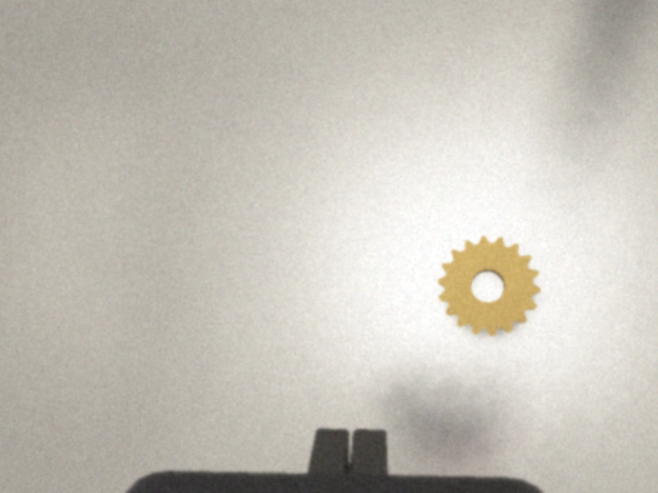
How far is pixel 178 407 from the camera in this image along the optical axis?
0.258 meters

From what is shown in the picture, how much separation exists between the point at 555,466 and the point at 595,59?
17.8 cm

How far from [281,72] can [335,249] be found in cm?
9.5

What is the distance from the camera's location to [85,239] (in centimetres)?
28.6

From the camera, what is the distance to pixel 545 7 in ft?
0.777

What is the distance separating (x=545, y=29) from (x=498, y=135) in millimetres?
53

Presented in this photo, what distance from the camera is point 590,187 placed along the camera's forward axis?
0.723 ft

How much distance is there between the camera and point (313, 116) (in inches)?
10.25

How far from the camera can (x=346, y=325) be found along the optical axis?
241 millimetres

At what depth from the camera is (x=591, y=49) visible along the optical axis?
229 millimetres

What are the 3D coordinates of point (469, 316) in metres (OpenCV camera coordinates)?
(0.059, 0.029, 0.214)

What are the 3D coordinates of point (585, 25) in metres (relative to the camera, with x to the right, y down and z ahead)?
(0.115, -0.100, 0.231)

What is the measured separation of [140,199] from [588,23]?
0.231 metres

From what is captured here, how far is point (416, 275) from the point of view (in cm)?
23.6
